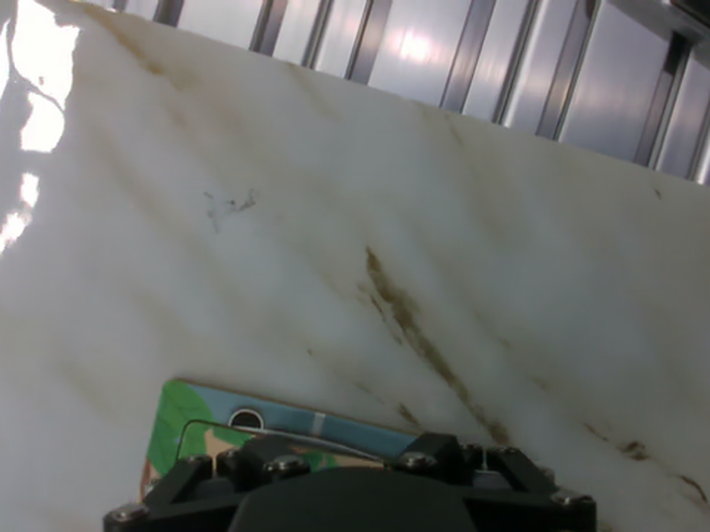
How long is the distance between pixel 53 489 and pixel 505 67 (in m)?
0.245

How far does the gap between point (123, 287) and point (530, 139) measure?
0.171 meters

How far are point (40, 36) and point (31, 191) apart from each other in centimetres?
6.1

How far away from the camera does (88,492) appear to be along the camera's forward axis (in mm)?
267

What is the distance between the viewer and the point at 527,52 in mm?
265

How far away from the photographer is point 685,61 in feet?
0.866

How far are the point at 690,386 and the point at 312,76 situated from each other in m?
0.193

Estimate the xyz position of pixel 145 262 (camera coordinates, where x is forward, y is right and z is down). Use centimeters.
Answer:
(26.6, -8.3, -0.1)

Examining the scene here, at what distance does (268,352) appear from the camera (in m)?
0.266

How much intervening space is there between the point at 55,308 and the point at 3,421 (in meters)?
0.049

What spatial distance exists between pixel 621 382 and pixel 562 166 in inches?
3.48

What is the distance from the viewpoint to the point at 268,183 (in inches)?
10.43

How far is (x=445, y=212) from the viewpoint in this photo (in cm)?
26.4

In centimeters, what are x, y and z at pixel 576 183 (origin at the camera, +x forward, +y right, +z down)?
(26.3, 8.7, -3.2)

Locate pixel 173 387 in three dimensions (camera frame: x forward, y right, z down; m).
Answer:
(0.262, -0.071, 0.048)

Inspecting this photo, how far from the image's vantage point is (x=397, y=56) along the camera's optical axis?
0.871ft

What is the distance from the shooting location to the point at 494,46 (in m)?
0.265

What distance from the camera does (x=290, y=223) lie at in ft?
0.869
